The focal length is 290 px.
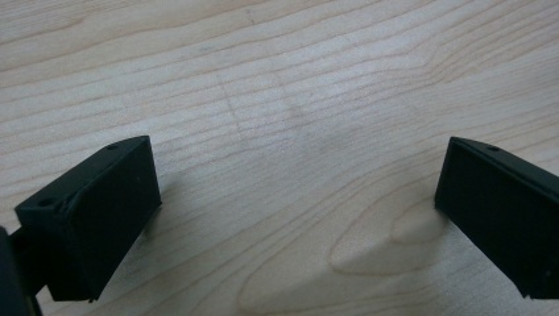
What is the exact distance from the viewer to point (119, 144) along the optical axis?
75 mm

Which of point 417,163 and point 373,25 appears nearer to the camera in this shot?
point 417,163

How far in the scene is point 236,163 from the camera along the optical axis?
0.326 feet

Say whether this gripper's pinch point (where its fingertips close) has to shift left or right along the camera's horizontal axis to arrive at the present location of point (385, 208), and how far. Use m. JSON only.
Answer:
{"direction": "right", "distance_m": 0.025}

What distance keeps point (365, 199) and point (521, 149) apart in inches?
2.47

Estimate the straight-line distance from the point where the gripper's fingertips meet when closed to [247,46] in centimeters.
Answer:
5.8

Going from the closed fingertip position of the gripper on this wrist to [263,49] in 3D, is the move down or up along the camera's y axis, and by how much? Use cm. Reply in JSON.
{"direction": "up", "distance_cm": 5.1}

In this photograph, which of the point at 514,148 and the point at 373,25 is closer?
the point at 514,148

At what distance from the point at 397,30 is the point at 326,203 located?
0.084 metres

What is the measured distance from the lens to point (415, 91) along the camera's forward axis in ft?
0.367

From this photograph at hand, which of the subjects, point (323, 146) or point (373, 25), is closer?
point (323, 146)

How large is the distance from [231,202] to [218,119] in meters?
0.032

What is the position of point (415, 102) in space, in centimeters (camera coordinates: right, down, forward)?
(5.3, -2.2, 11.0)

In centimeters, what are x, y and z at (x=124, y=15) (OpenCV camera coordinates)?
(-6.7, -6.2, 12.3)

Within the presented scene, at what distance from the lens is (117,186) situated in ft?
0.216

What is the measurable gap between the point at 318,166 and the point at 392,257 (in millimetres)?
37

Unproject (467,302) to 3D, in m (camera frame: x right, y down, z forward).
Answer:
(0.057, 0.043, 0.085)

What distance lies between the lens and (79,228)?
2.15 inches

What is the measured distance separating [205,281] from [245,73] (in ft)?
0.251

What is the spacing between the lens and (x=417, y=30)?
123 millimetres

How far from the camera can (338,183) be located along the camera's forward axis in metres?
0.097

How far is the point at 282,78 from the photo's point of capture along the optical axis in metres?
0.113

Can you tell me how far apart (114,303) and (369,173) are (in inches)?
3.53

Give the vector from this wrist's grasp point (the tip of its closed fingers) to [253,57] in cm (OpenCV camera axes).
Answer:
(-2.1, -4.8, 0.4)

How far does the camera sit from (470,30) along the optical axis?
0.408ft
